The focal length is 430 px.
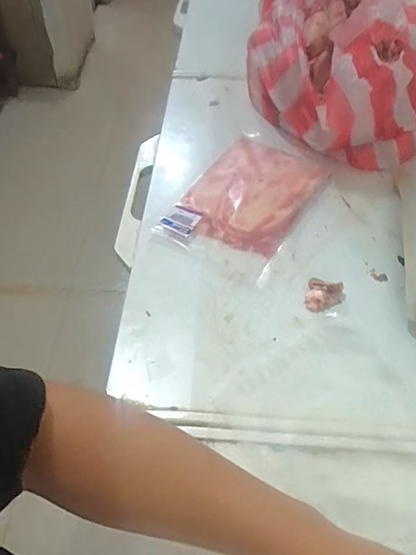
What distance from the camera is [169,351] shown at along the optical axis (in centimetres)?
51.4

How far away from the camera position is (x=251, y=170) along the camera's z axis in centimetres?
66.9

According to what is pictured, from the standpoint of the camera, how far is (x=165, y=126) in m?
0.774

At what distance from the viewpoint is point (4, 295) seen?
1772mm

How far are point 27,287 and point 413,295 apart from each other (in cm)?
160.7

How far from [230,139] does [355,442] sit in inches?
20.71

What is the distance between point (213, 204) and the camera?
63.5 cm

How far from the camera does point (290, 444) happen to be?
446 millimetres

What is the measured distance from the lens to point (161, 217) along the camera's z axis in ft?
2.075

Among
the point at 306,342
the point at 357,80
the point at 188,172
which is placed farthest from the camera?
the point at 188,172

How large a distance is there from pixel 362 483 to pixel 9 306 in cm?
168.7

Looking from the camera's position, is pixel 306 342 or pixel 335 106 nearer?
pixel 306 342

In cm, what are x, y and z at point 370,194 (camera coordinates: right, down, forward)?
(25.6, -13.0, 68.2)

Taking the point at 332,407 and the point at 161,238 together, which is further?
the point at 161,238

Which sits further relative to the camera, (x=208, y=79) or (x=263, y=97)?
(x=208, y=79)

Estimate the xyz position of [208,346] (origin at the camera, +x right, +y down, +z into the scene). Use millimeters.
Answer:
(0, 83, 518)

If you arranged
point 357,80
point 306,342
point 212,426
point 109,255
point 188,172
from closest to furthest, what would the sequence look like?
1. point 212,426
2. point 306,342
3. point 357,80
4. point 188,172
5. point 109,255

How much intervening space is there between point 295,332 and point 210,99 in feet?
1.712

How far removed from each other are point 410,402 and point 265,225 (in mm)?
294

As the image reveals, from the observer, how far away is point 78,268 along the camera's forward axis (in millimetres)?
1772

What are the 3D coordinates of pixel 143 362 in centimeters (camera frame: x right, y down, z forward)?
(-7.5, 10.0, 50.5)

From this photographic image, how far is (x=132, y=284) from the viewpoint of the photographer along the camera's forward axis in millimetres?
574

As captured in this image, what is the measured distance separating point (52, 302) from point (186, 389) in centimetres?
150.4
